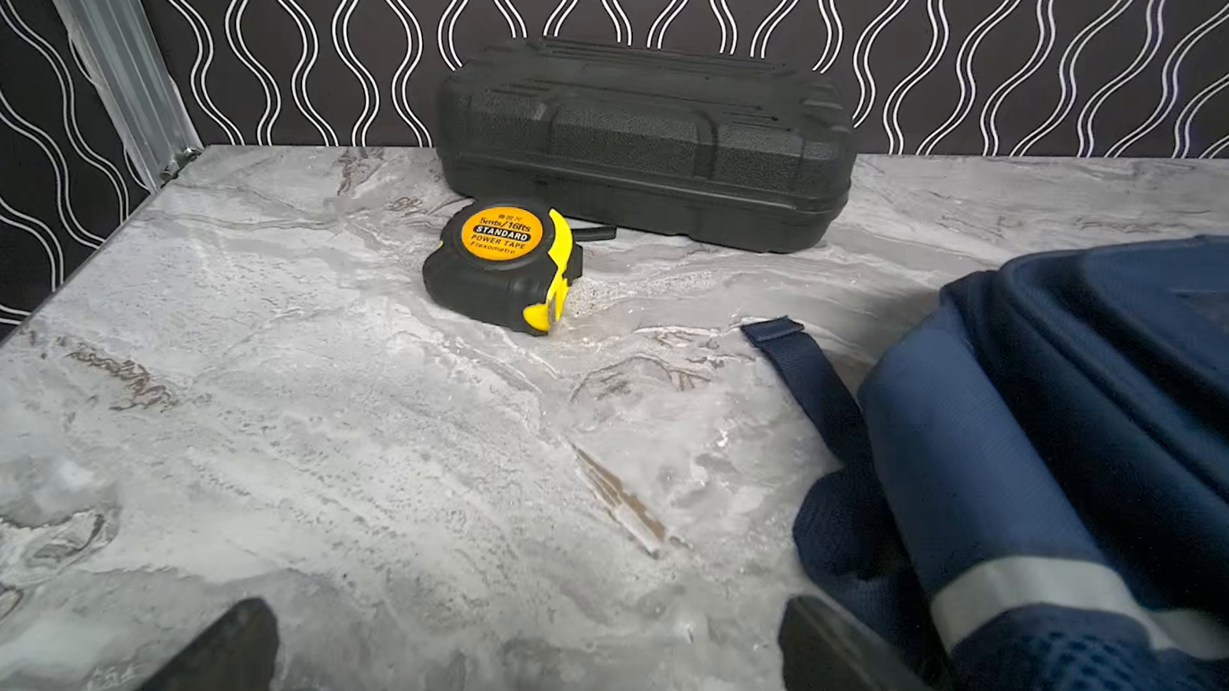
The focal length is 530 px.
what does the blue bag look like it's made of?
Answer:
It looks like woven synthetic fabric, with some mesh.
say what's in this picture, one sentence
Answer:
A tape measure, a black hard case and a blue bag sit on a grey marble-patterned surface, with two dark gripper tips at the bottom edge.
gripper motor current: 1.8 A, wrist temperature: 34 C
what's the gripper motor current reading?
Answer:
The gripper motor current is 1.8 A.
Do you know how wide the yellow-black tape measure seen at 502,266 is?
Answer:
Side to side, the width of the yellow-black tape measure seen at 502,266 is about 7.1 centimeters.
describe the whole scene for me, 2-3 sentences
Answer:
A grey marbled surface sits against a dark backdrop with wavy white lines. A black hard case lies at the back with a black and yellow tape measure just in front of it, and a blue bag with a pale stripe fills the right side. Two dark gripper tips poke in at the bottom, with nothing between them.
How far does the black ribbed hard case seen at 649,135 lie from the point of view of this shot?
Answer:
The image puts the black ribbed hard case seen at 649,135 at a depth of 29.6 centimeters.
